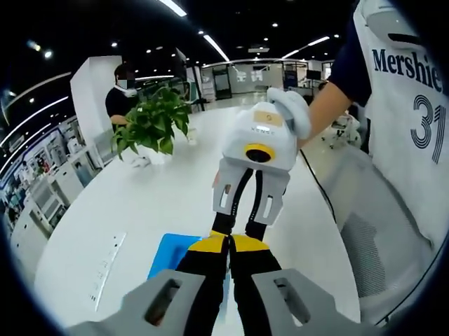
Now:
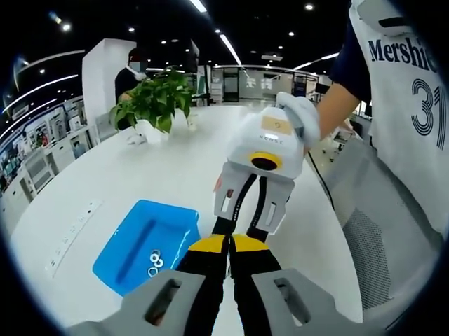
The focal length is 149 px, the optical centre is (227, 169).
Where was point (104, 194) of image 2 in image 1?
[124, 226]
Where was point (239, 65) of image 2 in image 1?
[227, 61]
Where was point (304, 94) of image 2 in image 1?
[296, 82]
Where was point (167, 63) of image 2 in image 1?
[155, 70]
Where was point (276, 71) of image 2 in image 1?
[264, 62]
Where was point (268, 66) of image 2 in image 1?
[256, 58]
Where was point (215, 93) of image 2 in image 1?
[207, 92]
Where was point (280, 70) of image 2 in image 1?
[269, 60]
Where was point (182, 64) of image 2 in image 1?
[170, 68]
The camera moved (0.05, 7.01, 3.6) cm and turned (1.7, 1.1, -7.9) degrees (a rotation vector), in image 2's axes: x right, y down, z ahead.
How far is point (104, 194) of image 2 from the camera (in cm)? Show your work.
In image 1: (124, 226)
Lens distortion: too large to triangulate
Depth ≈ 31.4 cm
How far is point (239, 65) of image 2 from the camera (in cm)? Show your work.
In image 1: (227, 61)
Lens distortion: too large to triangulate
Depth ≈ 521.7 cm
